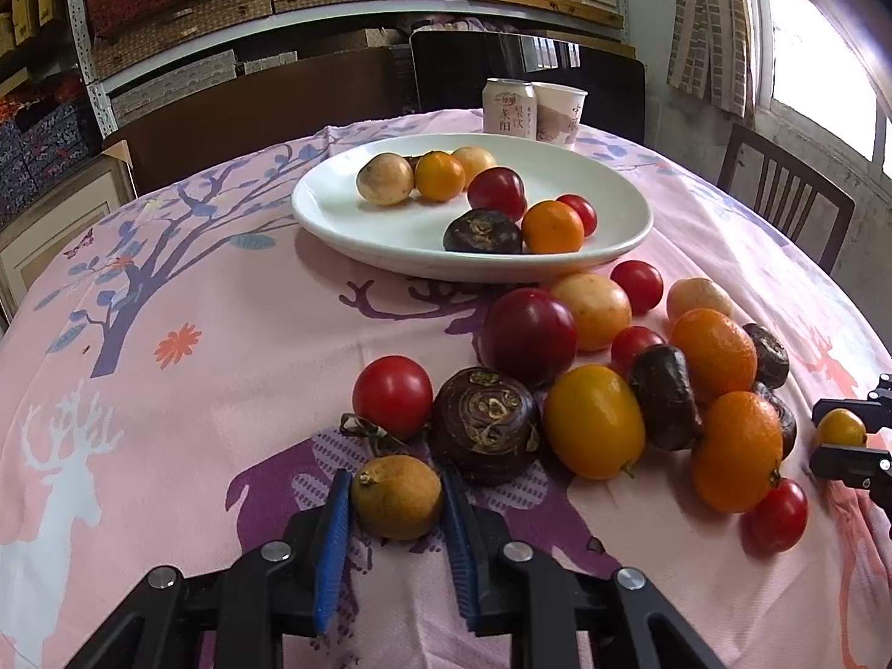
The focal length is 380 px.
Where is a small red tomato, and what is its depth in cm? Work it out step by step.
Position in the image: (392, 392)
Opposite edges: (360, 372), (428, 413)
Span in the image = sqrt((428 - 360)^2 + (413 - 372)^2) = 79 px
Physical span ≈ 2.8 cm
Distance = focal length * physical span / span in the image = 380 * 2.8 / 79 = 13.5 cm
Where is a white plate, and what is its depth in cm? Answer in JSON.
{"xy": [408, 228], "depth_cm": 23.5}
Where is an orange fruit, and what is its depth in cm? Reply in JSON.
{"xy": [719, 351], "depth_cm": 11.2}
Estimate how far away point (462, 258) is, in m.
0.157
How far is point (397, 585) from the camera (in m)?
0.112
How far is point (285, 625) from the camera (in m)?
0.065
